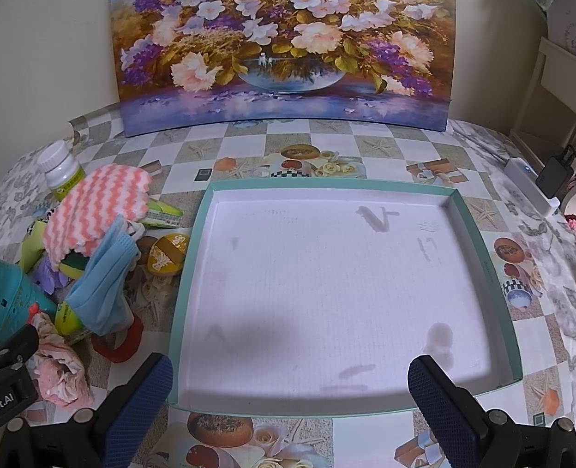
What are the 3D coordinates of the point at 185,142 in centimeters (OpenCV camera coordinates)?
(-16.1, -14.9, 41.7)

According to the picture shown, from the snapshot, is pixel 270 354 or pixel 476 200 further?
pixel 476 200

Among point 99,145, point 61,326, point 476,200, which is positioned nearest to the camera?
point 61,326

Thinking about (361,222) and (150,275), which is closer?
(150,275)

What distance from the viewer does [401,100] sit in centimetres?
42.0

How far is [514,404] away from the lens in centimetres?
16.4

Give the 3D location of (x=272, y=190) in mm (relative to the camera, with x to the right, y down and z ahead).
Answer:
(-17, -48, 312)

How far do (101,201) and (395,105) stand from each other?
449 millimetres

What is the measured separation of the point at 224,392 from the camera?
19.0cm

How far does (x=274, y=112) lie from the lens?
44.4 centimetres

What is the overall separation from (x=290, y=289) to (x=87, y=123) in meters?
0.575

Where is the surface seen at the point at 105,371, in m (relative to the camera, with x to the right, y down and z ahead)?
(-0.170, 0.120, 0.197)

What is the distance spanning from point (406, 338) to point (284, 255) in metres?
0.137

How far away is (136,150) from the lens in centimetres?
42.2

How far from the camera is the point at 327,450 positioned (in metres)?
0.162

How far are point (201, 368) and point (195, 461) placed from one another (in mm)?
79

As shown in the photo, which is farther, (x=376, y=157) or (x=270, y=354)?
(x=376, y=157)

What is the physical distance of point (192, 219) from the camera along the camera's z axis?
31.1 centimetres

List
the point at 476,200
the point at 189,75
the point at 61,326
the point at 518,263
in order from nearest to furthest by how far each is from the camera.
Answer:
the point at 61,326
the point at 518,263
the point at 476,200
the point at 189,75

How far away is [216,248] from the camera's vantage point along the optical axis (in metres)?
0.278

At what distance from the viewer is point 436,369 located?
80mm

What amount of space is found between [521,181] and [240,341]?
1.598 feet

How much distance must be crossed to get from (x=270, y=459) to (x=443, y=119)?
550 mm
